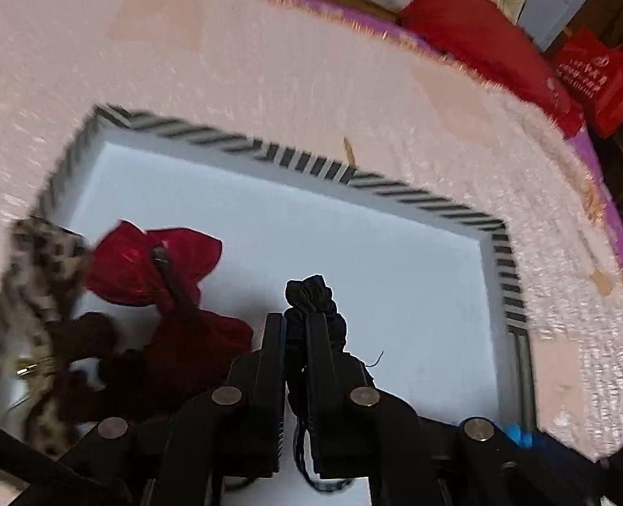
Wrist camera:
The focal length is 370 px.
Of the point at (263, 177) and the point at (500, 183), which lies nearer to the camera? The point at (263, 177)
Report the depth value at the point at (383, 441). 0.068 m
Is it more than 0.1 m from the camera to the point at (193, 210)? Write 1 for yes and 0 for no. 1
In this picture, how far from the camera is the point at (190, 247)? 0.202 m
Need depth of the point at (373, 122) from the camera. 0.343 m
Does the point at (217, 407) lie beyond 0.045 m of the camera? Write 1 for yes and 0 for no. 1
